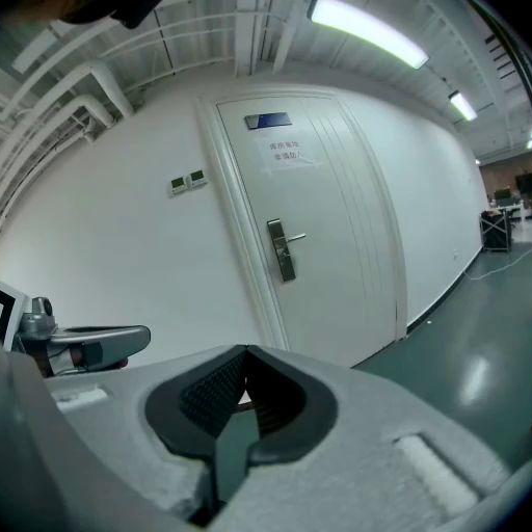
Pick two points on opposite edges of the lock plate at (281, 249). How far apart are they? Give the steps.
Physical span ~ 32.2 cm
Edge pixels: (272, 220), (290, 279)
Span in pixels = sqrt((290 - 272)**2 + (279 - 220)**2) = 62 px
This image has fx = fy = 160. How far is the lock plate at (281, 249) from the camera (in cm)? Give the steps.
Distance = focal length * physical span / span in pixels = 160 * 32.2 / 62 = 83.1 cm
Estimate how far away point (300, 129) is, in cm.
77.2
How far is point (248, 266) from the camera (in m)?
0.781
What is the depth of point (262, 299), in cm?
80.0
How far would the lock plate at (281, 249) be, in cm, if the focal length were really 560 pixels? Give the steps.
Distance = focal length * physical span / span in pixels = 560 * 32.2 / 62 = 290.8 cm
